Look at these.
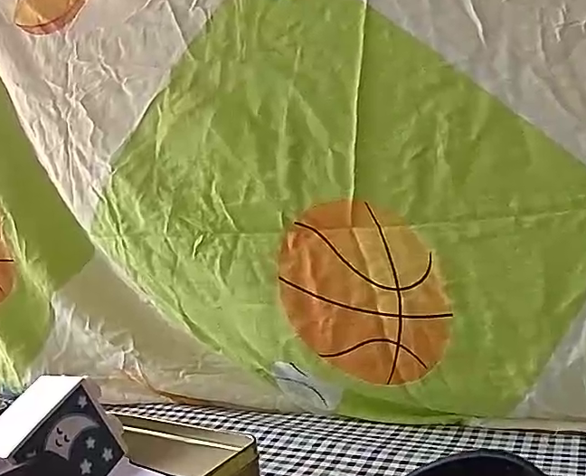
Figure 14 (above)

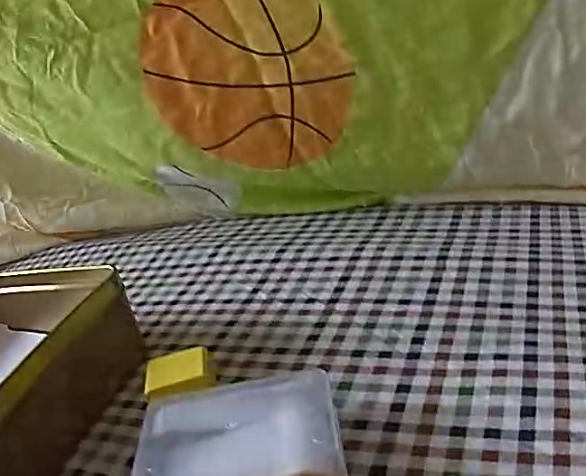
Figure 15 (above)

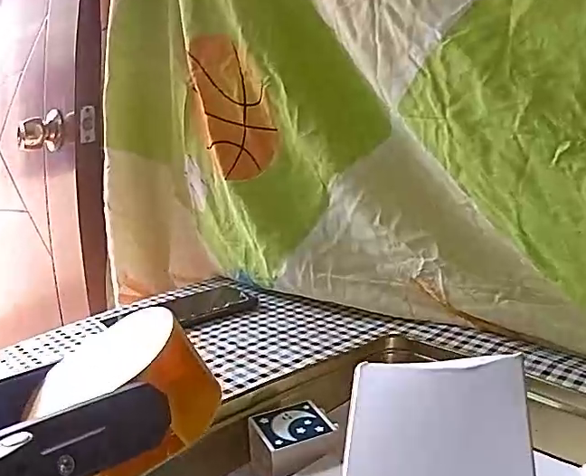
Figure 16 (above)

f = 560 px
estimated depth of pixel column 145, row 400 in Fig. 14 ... 0.601 m
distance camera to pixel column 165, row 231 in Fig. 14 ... 0.545 m
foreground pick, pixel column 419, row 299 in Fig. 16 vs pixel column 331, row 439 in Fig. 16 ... pixel column 331, row 439 in Fig. 16
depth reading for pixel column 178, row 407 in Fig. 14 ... 0.582 m
